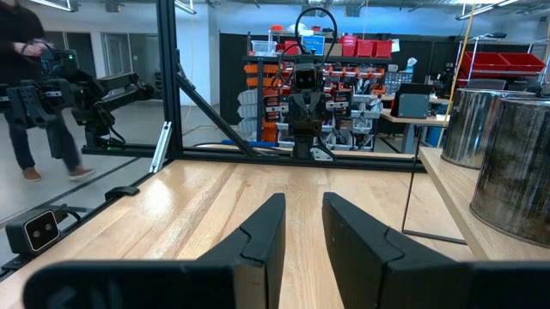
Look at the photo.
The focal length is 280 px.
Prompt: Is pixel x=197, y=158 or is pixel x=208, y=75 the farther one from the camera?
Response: Pixel x=208, y=75.

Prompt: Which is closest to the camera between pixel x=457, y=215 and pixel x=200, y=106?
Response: Pixel x=457, y=215.

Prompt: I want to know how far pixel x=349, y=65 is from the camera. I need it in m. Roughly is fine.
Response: 2.18 m.

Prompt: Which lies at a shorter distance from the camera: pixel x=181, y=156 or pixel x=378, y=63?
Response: Pixel x=181, y=156.

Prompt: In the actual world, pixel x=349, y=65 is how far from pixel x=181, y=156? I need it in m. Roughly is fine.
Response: 1.79 m.

